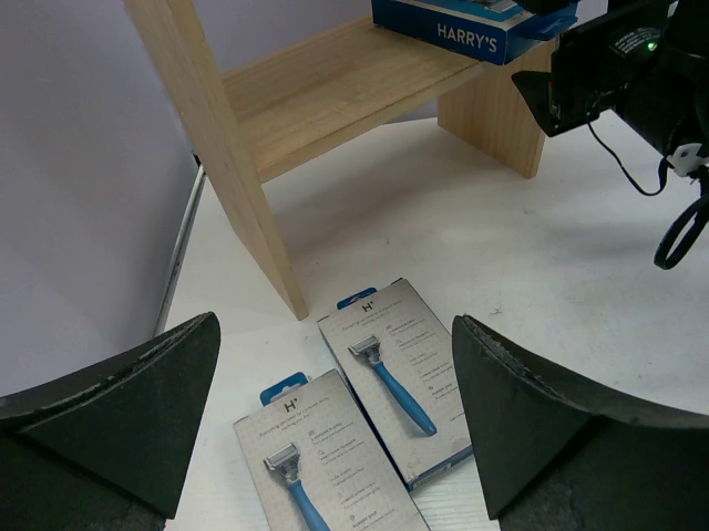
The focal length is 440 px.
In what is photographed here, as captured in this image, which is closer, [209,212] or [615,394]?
[615,394]

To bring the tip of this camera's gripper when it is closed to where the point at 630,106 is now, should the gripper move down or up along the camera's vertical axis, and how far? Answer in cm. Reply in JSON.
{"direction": "up", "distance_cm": 13.8}

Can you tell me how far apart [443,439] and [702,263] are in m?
0.373

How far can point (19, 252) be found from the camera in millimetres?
384

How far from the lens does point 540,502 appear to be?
0.080m

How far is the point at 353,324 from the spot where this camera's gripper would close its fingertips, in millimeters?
317

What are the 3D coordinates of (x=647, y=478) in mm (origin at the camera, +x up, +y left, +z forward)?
(-26, -36, 53)

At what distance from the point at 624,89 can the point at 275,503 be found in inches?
16.91

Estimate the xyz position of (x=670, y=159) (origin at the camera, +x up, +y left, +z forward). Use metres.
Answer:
(0.079, -0.227, 0.306)

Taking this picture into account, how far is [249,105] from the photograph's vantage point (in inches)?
16.94

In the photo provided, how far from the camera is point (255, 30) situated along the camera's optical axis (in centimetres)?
64.6

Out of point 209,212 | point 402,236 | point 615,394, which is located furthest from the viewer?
point 209,212

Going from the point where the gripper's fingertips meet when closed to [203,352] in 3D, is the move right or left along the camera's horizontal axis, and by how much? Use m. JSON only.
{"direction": "left", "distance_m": 0.040}

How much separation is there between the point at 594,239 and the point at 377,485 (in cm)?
39.3

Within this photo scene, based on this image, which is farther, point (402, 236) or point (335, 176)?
point (335, 176)

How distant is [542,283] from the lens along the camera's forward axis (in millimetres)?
503

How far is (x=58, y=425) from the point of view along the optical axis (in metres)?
0.067

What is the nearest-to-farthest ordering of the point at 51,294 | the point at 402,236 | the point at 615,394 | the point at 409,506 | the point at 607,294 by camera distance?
the point at 615,394
the point at 409,506
the point at 51,294
the point at 607,294
the point at 402,236

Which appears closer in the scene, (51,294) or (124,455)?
(124,455)

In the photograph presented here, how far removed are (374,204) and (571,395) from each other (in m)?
0.563

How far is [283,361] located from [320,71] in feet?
1.035

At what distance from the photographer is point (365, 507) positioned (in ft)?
1.150

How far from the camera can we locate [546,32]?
15.85 inches

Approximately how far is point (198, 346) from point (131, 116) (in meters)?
0.586

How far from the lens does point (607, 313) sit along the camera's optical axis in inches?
18.40

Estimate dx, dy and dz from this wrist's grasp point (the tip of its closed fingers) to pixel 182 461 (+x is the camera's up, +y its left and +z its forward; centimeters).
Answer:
(-3.4, 4.0, -3.4)

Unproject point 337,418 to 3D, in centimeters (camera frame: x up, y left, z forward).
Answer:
(-13.7, 1.4, 40.1)
